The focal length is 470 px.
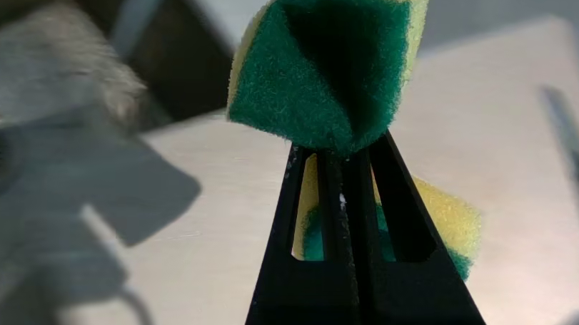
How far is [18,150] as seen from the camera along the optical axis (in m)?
0.61

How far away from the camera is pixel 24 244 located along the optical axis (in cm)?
58.1

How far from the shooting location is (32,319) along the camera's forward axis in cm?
56.5

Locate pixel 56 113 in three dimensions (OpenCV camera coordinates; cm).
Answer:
(-32.2, -6.8, 64.2)

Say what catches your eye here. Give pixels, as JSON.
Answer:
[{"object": "squeezed sponge", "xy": [327, 68]}]

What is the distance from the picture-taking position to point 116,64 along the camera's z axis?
69.6cm

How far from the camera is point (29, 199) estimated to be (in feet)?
1.97

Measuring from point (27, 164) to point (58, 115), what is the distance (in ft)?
0.26

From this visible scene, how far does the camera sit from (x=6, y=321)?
0.55 m

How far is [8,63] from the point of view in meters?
0.62

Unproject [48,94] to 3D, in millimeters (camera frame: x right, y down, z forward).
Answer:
(-334, -95, 642)

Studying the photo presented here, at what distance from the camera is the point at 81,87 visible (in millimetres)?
670
